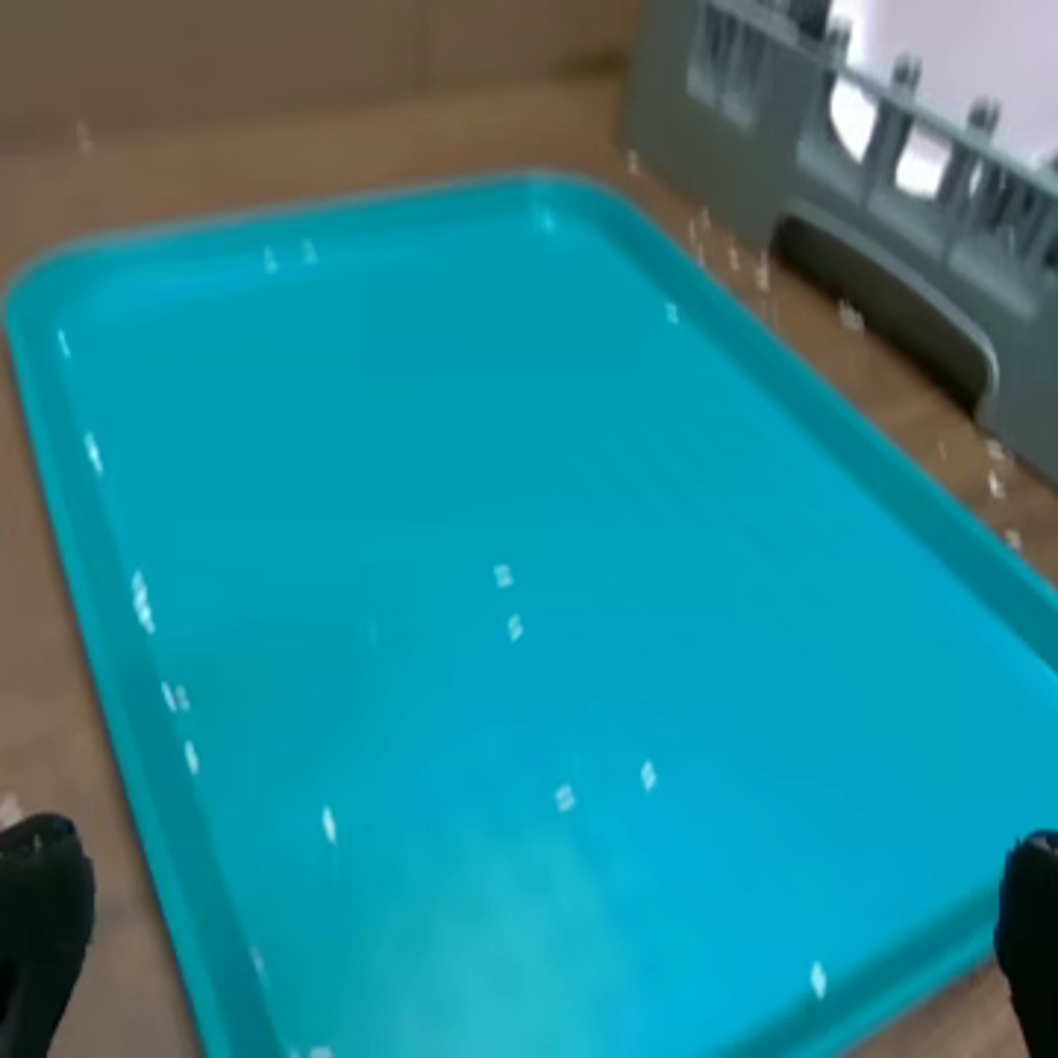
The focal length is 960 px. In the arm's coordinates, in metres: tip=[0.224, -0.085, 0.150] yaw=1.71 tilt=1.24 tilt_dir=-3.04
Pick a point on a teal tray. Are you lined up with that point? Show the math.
Teal tray: pixel (609, 706)
Where the gripper would land, going straight down: below the image
Offset right in the image ≈ 0.037 m
Offset up in the image ≈ 0.130 m
Image right, in the arm's axes = (cos(yaw), sin(yaw)) = (cos(1.71), sin(1.71)) = (-0.139, 0.990)
Image up, in the arm's axes = (-sin(yaw), cos(yaw)) = (-0.990, -0.139)
Move = offset right × image right + offset up × image up = 0.037 × (-0.139, 0.990) + 0.130 × (-0.990, -0.139) = (-0.134, 0.019) m
Goal = tip + move = (0.224, -0.085) + (-0.134, 0.019) = (0.090, -0.066) m
Distance to move = √((-0.134)² + 0.019²) = 0.135 m
Lined up (within 0.02 m)? 0.135 ≥ 0.02, so no
